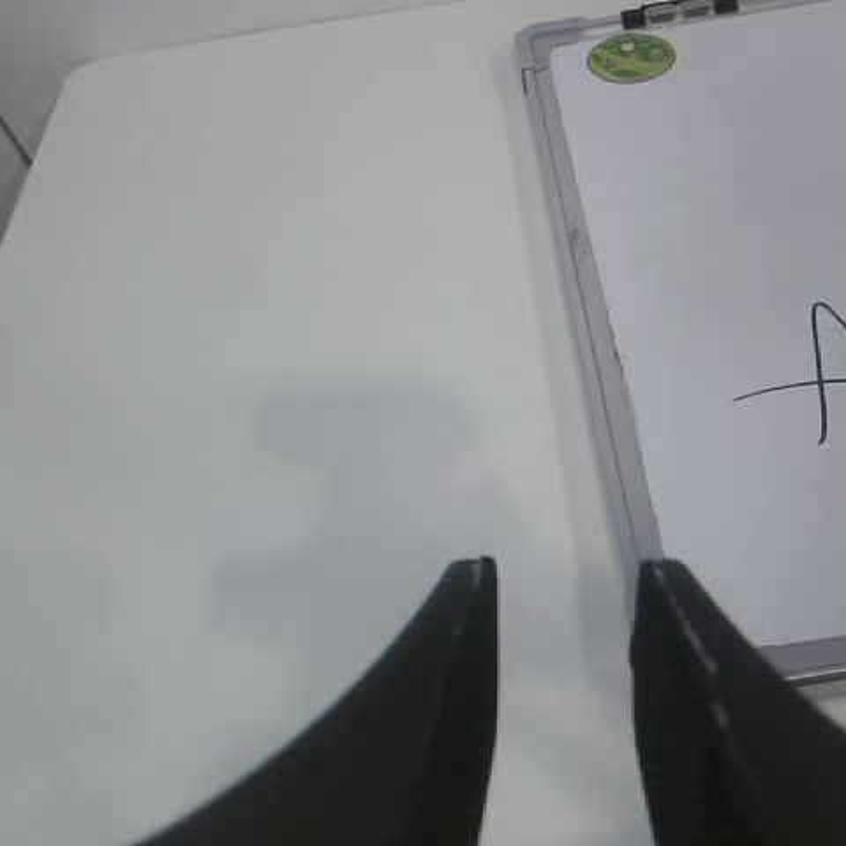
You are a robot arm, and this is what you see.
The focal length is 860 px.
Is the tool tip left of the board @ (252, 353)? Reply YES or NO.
NO.

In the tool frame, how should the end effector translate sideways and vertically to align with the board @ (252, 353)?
5.9 in left, then 2.3 in down.

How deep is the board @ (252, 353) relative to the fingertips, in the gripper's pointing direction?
12.1 in.

